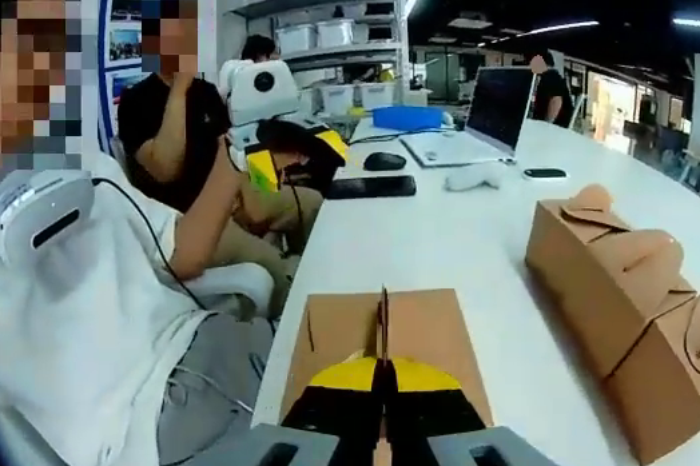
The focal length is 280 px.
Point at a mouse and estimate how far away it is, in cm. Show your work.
Location: (378, 160)
Edges: (365, 161), (405, 161)
Size in pixels = 405 − 365 = 40 px
Actual size ≈ 9.4 cm
Distance = focal length × actual size ÷ size in pixels = 280 × 9.4 ÷ 40 = 65.8 cm
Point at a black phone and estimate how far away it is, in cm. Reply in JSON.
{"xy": [539, 174], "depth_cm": 56.8}
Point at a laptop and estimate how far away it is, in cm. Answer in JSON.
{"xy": [502, 94], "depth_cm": 69.2}
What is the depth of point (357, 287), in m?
0.304
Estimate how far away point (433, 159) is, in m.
0.656
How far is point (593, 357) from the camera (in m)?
0.174
